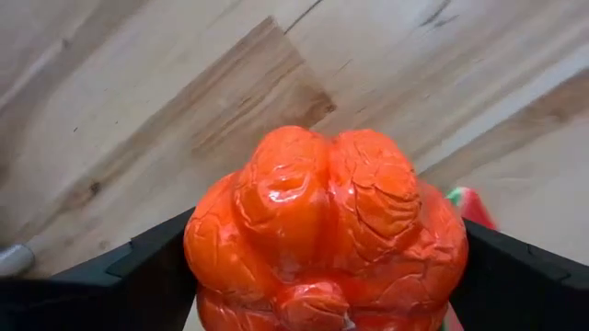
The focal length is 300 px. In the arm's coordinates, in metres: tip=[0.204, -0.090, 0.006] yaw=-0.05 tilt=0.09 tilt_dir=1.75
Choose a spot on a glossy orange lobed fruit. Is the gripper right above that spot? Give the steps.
Glossy orange lobed fruit: pixel (321, 221)
Spot straight below the gripper: (323, 219)
Gap right in the picture ≈ -0.004 m
Gap up in the picture ≈ 0.020 m
Picture right, in the arm's axes = (cos(yaw), sin(yaw)) = (cos(-0.05), sin(-0.05)) = (0.999, -0.050)
Picture up, in the arm's axes = (-sin(yaw), cos(yaw)) = (0.050, 0.999)
Move = gap right × picture right + gap up × picture up = -0.004 × (0.999, -0.050) + 0.020 × (0.050, 0.999) = (-0.003, 0.020) m
New position = tip + move = (0.204, -0.090) + (-0.003, 0.020) = (0.201, -0.070) m
Length of the move = √((-0.003)² + 0.020²) = 0.02022 m
Lined up (within 0.02 m)? 0.02022 ≥ 0.02, so no
